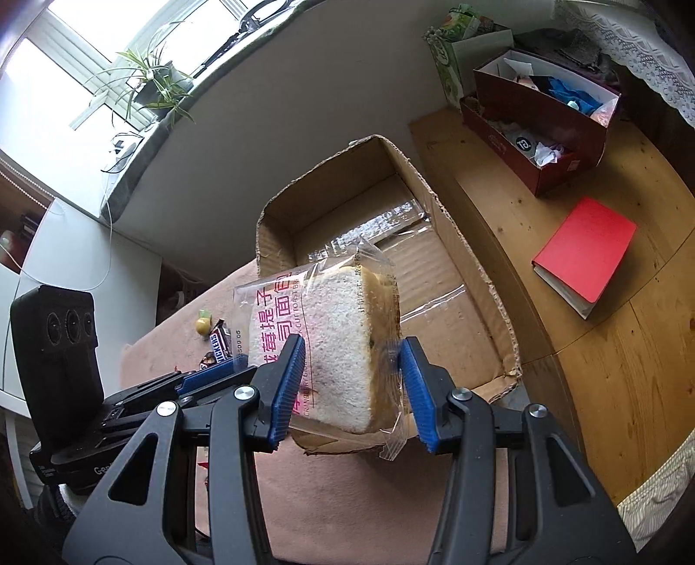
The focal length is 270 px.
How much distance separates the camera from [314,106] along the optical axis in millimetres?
588

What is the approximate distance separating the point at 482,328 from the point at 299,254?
22.1 cm

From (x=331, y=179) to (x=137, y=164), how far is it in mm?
652

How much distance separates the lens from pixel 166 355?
0.402 metres

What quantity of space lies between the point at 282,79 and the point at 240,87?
10.2 cm

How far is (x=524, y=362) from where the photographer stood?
1.824ft

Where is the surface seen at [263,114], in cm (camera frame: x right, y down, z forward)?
(-21.8, -40.5, 56.6)

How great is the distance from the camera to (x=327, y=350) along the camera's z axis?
0.117 m

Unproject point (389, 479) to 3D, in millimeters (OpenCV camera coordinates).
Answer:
(36, 182, 185)

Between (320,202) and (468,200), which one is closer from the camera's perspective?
(320,202)

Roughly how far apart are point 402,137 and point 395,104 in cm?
11.9

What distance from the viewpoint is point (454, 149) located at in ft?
1.937

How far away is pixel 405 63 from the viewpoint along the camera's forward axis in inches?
20.68

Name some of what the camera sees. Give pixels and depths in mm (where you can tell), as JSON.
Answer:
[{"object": "bread", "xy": [343, 348], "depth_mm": 112}, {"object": "red notebook", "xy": [584, 252]}]

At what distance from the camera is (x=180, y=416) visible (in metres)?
0.063

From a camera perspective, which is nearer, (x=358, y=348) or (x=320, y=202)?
(x=358, y=348)

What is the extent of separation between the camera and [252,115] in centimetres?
55.9
